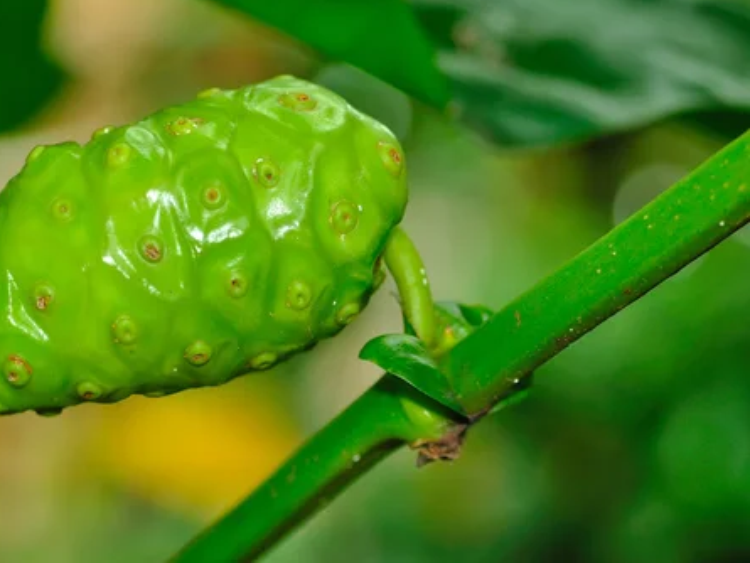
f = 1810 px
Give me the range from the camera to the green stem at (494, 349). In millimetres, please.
Estimated at 205 millimetres.

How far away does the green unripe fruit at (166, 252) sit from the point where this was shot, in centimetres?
20.8 centimetres, roughly.

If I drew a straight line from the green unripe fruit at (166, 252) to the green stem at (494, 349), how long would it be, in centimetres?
About 3.9 centimetres apart.

